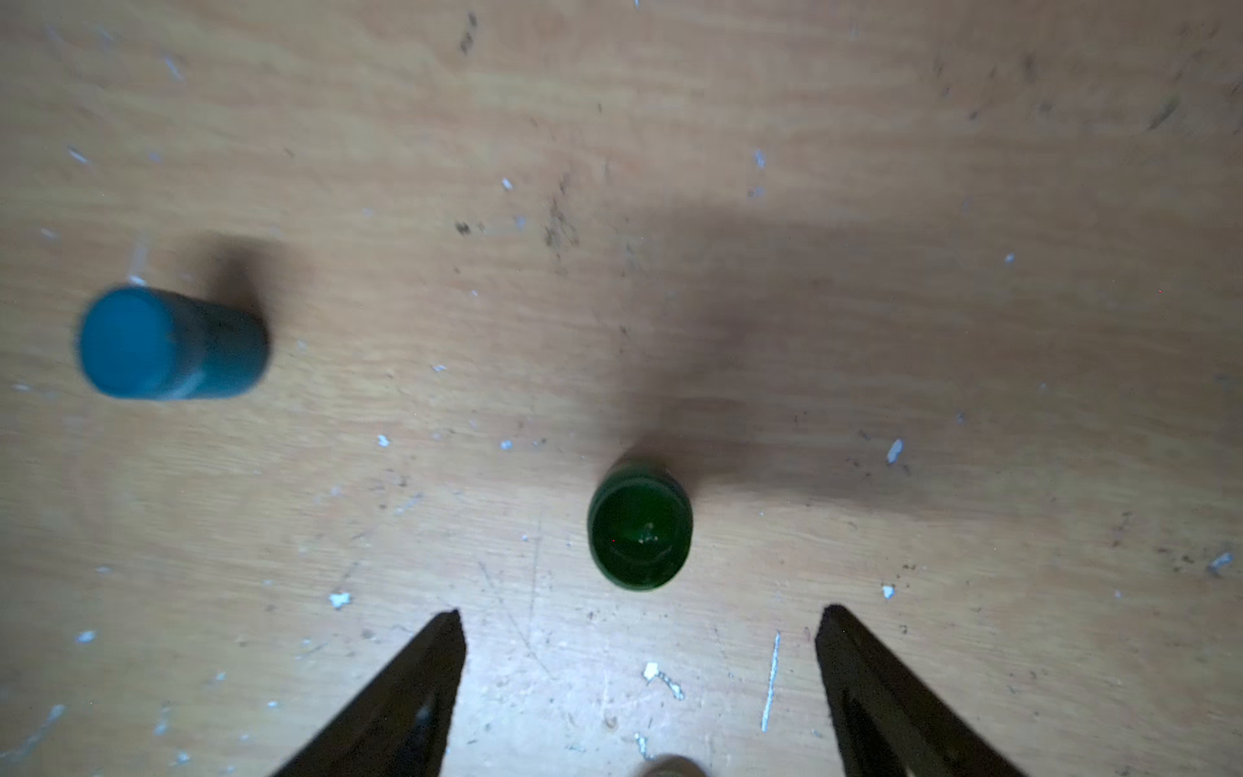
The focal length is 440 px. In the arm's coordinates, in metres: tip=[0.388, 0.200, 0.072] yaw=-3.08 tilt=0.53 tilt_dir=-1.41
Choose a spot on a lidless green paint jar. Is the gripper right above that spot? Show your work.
Lidless green paint jar: at (641, 503)
Spot straight below the gripper: (637, 583)
Error right in the picture ≈ 0.001 m
Error up in the picture ≈ 0.021 m
Picture right, in the arm's axes = (cos(yaw), sin(yaw)) = (cos(-3.08), sin(-3.08)) = (-0.998, -0.062)
Picture up, in the arm's axes = (-sin(yaw), cos(yaw)) = (0.062, -0.998)
Move = error right · picture right + error up · picture up = 0.001 · (-0.998, -0.062) + 0.021 · (0.062, -0.998) = (0.000, -0.021) m
Goal = tip + move = (0.388, 0.200) + (0.000, -0.021) = (0.388, 0.179) m
Distance to move = √(0.000² + (-0.021)²) = 0.021 m
Lined up (within 0.02 m)? 0.021 ≥ 0.02, so no
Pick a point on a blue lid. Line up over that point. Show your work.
Blue lid: at (127, 344)
Spot straight below the gripper: (637, 583)
Error right in the picture ≈ -0.154 m
Error up in the picture ≈ 0.064 m
Picture right, in the arm's axes = (cos(yaw), sin(yaw)) = (cos(-3.08), sin(-3.08)) = (-0.998, -0.062)
Picture up, in the arm's axes = (-sin(yaw), cos(yaw)) = (0.062, -0.998)
Move = error right · picture right + error up · picture up = -0.154 · (-0.998, -0.062) + 0.064 · (0.062, -0.998) = (0.158, -0.054) m
Goal = tip + move = (0.388, 0.200) + (0.158, -0.054) = (0.546, 0.146) m
Distance to move = √(0.158² + (-0.054)²) = 0.167 m
Lined up before moving (within 0.02 m)? 0.167 ≥ 0.02, so no
